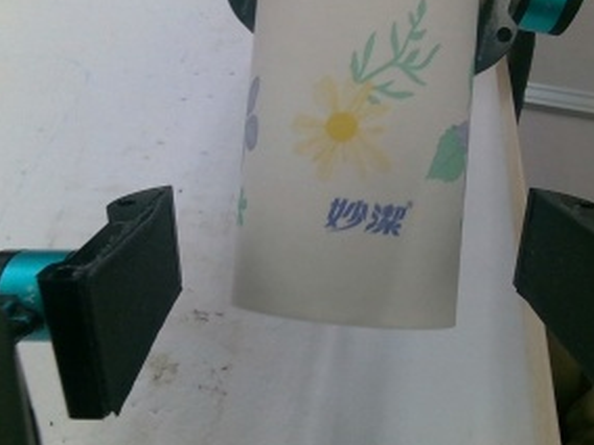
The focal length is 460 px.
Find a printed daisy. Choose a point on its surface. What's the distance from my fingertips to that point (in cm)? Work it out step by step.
Where the fingertips would meet: pixel (349, 233), depth ≈ 11.2 cm
Printed daisy: pixel (339, 136), depth ≈ 9.3 cm
Forward = object depth − fingertip depth = 9.3 − 11.2 = -1.9 cm
Right of the fingertips ≈ -0.4 cm
Down from the fingertips ≈ -2.1 cm
Straight-line distance = √(forward² + right² + down²) = √((-1.9)² + (-0.4)² + (-2.1)²) = 2.9 cm
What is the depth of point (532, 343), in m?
0.221
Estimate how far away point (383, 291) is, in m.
0.094
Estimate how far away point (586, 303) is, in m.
0.081
